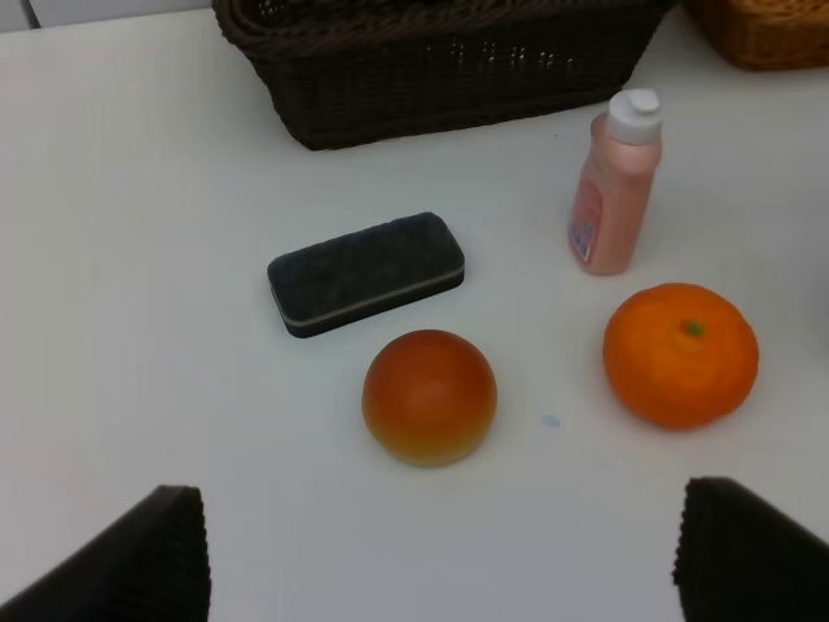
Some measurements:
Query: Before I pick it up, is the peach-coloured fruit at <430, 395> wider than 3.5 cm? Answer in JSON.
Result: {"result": true}
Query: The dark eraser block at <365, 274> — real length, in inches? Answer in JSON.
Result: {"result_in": 4}
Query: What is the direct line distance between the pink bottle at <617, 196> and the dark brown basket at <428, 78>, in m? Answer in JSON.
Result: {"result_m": 0.15}
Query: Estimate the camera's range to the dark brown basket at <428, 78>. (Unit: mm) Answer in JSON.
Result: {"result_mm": 471}
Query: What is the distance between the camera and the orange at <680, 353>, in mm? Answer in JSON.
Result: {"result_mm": 351}
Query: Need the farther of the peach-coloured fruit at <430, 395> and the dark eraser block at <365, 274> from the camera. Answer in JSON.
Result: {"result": "dark eraser block"}
